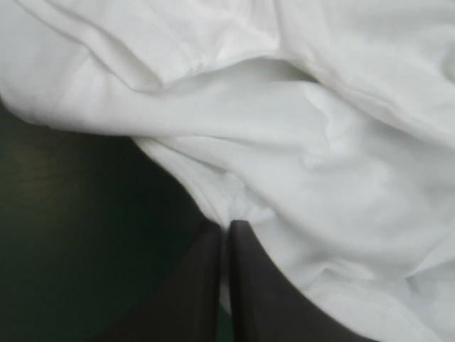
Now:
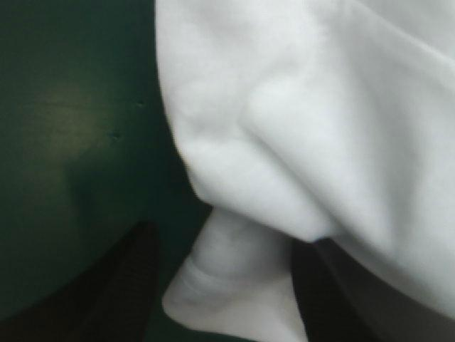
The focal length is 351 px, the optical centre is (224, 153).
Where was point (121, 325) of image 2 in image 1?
on the gripper
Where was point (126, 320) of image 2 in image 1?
on the gripper
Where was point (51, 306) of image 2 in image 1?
on the gripper
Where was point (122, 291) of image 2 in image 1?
on the gripper
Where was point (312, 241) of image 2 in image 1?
on the gripper
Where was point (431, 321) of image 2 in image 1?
on the gripper
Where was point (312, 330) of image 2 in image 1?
on the gripper
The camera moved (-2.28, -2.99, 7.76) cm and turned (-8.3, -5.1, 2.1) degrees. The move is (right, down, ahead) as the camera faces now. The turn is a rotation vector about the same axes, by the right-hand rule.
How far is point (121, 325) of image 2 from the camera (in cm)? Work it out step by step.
Match in image 1: it moves with the camera, so can't triangulate
Estimated depth ~ 8.3 cm
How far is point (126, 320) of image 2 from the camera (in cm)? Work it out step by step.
Match in image 1: it moves with the camera, so can't triangulate
Estimated depth ~ 8.8 cm
